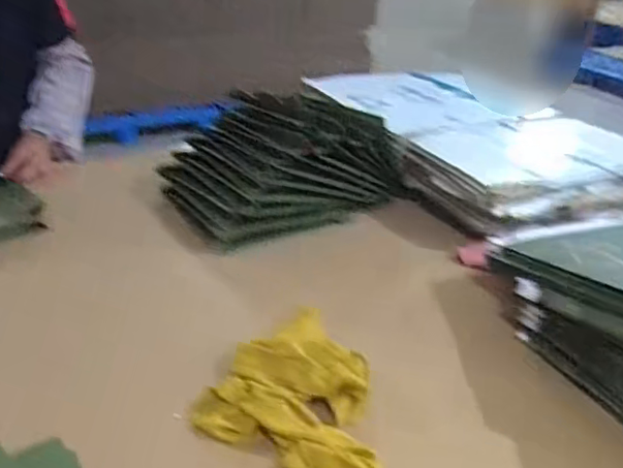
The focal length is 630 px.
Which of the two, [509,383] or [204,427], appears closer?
[204,427]

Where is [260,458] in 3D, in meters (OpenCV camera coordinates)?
(-0.054, 0.239, 0.670)

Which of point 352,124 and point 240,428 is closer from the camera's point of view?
point 240,428

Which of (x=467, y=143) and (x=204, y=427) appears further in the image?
(x=467, y=143)

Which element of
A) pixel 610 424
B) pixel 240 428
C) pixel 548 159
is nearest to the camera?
pixel 240 428

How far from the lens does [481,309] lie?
3.104 feet

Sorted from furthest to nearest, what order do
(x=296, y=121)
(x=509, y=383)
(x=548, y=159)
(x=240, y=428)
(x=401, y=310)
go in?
(x=548, y=159), (x=296, y=121), (x=401, y=310), (x=509, y=383), (x=240, y=428)

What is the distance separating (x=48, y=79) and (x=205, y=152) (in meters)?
0.426

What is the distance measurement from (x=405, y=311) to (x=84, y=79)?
2.750 ft

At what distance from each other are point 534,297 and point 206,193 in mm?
563

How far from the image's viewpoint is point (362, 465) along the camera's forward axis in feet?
2.044

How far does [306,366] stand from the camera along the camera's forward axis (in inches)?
27.74

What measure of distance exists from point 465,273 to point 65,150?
2.791 feet

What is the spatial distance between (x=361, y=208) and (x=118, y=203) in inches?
17.16

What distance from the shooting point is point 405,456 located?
648 millimetres

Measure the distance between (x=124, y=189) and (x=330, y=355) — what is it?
594 mm

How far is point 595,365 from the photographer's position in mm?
774

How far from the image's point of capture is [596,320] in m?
0.760

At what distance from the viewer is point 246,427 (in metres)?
0.686

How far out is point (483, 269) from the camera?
3.326 ft

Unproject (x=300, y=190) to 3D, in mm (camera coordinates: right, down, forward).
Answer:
(-20, -74, 1072)

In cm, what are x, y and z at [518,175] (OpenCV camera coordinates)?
(40.8, -11.6, 124.2)

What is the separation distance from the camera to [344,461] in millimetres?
626
